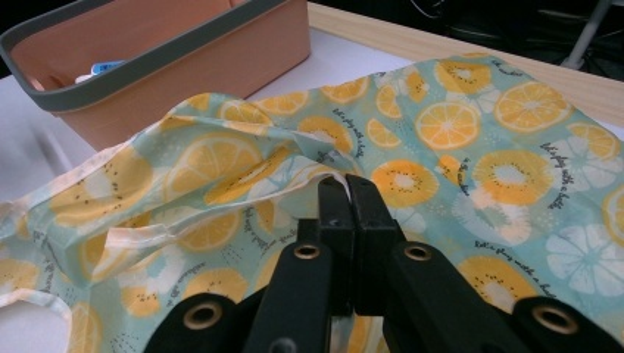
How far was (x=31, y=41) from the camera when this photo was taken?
330mm

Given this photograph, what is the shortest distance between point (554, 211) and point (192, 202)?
0.708 feet

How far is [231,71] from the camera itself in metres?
0.302

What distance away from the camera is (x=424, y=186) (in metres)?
0.219

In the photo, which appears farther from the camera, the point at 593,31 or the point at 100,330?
the point at 593,31

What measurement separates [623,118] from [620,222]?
16.1cm

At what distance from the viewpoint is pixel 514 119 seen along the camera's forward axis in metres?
0.224

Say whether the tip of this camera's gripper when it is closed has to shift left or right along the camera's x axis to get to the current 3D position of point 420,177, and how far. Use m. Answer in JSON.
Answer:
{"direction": "right", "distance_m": 0.068}

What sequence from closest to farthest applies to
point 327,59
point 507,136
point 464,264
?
point 464,264 < point 507,136 < point 327,59

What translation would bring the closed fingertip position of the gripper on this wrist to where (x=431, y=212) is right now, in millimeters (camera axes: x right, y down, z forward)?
(67, 16, 90)

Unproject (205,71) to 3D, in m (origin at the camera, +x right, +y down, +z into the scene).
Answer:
(-0.094, -0.093, 0.282)

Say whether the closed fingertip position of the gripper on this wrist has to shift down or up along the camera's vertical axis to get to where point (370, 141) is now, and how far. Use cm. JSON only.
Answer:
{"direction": "up", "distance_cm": 3.4}

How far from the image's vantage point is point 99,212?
192 mm

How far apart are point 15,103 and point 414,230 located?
0.501 meters

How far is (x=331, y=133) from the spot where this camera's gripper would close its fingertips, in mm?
152

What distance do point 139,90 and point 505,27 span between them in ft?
5.404

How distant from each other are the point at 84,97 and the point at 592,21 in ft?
5.724

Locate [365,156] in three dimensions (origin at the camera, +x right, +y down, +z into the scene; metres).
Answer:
(0.041, -0.015, 0.245)

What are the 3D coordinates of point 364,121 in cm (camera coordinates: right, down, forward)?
(4.3, -4.5, 26.2)

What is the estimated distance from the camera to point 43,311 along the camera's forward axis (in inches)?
8.38

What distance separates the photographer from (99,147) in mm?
269

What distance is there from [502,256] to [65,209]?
0.260m

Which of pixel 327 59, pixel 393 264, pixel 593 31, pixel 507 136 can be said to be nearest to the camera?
pixel 393 264

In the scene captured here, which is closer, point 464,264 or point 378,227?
point 378,227

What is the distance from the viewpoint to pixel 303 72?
35.2cm

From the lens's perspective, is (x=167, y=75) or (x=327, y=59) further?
(x=327, y=59)

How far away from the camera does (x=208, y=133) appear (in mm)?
184
